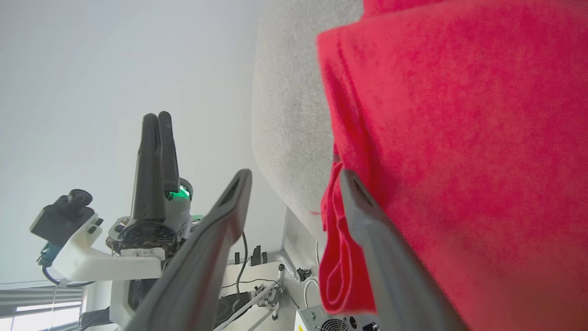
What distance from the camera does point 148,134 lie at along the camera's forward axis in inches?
7.21

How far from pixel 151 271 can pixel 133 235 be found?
0.106 ft

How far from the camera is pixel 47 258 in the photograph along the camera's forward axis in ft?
0.58

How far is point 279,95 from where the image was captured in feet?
1.08

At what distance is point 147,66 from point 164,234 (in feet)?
1.90

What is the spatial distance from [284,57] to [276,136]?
0.11 m

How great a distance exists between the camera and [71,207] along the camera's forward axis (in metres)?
0.18

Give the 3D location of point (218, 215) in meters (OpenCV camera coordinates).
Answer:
(-0.026, 0.019, 0.080)

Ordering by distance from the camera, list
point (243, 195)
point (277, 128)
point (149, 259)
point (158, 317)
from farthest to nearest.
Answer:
point (277, 128) → point (149, 259) → point (243, 195) → point (158, 317)

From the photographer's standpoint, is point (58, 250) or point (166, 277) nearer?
point (166, 277)

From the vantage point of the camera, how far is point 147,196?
179 millimetres

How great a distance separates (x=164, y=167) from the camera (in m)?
0.20

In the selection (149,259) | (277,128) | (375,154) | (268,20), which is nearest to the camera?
(375,154)

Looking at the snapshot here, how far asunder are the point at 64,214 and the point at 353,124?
0.24 meters

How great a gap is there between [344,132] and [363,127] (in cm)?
1.0

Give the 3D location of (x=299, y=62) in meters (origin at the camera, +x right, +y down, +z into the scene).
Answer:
(0.008, -0.120, 0.269)

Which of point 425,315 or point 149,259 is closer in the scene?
point 425,315

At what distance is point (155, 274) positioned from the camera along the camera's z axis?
0.573 feet

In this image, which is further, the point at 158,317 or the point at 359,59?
the point at 359,59

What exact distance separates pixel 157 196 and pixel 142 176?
2.0 centimetres

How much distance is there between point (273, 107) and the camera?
351 millimetres

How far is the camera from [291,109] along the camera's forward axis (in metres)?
0.29

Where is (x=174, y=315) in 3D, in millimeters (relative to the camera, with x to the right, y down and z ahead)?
(-28, 36, 51)
